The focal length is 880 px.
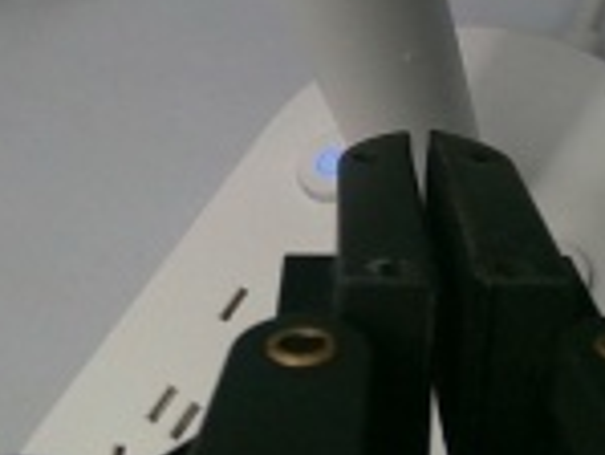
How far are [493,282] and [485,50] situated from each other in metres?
0.127

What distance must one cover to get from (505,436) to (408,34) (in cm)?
5.0

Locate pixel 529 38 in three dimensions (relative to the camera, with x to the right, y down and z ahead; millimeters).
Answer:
(50, -42, 190)

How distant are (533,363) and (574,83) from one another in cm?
12.3

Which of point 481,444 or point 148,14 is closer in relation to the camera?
point 481,444

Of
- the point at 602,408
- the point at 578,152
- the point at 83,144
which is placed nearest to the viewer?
the point at 602,408

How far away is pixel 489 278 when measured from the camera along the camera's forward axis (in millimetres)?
74

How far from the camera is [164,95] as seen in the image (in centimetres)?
24.9

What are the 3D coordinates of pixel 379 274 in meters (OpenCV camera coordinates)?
(0.007, 0.004, 0.077)

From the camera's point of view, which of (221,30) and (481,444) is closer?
(481,444)

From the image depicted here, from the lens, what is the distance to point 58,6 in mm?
278

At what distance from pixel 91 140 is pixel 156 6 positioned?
0.048m

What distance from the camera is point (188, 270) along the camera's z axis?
18.8cm

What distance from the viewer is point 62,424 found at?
182mm

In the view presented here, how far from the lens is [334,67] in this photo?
98mm

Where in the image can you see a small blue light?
(330,160)

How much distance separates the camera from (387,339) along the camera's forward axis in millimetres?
75

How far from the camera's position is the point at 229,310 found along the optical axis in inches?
7.13
